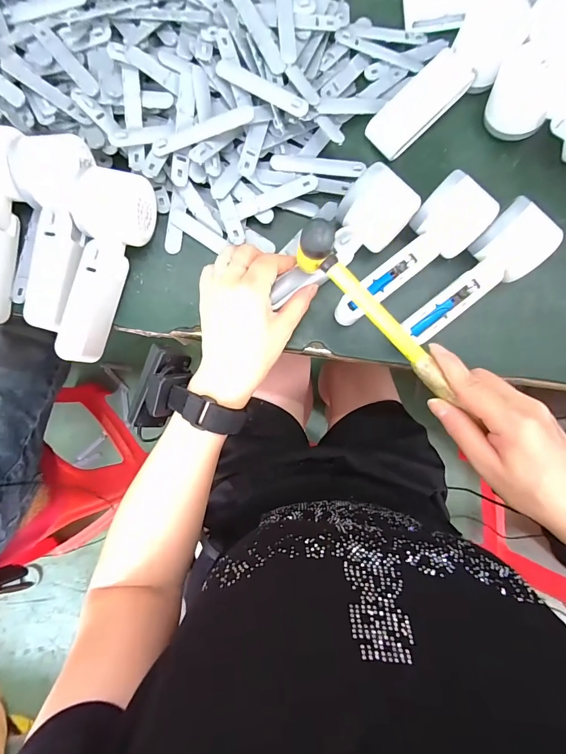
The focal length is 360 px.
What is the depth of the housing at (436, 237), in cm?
33.2
